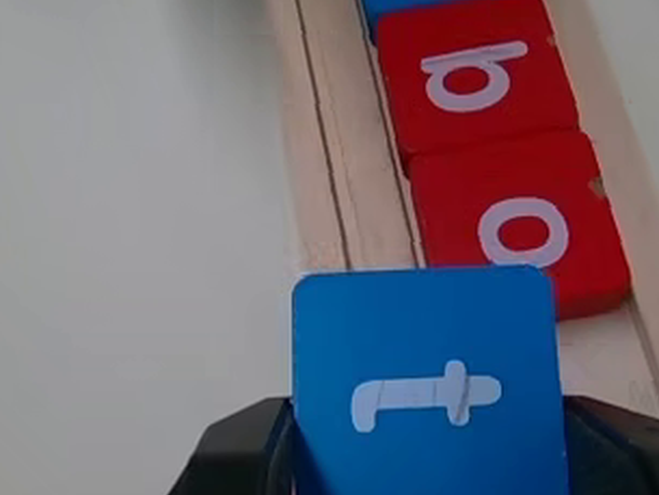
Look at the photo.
[request] Is it the surface at [439, 409] or the surface at [631, 234] that's farther from the camera?
[reply] The surface at [631, 234].
[request] Q: distance between the surface at [152, 27] and the surface at [631, 234]? Give it in centimeters.
[reply] About 9.5 centimetres.
[request] in the picture how much farther away the surface at [621, 264] is than the surface at [312, 316]
Give it in centimeters.
[reply] About 2.6 centimetres.
[request] How far away from the viewer does the surface at [93, 260] sit? Give it in centimeters.
[reply] About 14.6 centimetres.
[request] Is the camera more than 9 centimetres away from the surface at [152, 27]?
[reply] Yes.
